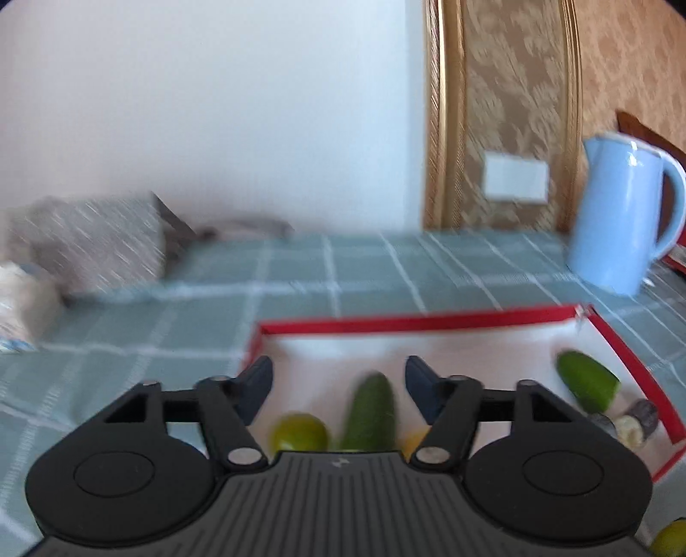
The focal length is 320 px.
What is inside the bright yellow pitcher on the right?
The pitcher on the right is light blue, not yellow, and its contents can't be seen.

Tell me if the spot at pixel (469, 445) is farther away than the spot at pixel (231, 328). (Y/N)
N

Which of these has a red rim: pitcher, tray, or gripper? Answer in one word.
Tray

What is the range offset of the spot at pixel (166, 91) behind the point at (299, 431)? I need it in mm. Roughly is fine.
About 343 mm.

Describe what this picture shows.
A black gripper is in front of a white tray with a red rim holding some green and yellow items, on a grid-patterned surface with a light blue pitcher to the right.

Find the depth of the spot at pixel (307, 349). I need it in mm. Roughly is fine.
Approximately 252 mm.

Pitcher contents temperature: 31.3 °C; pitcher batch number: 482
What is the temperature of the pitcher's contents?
The pitcher's contents are at 31.3 °C.

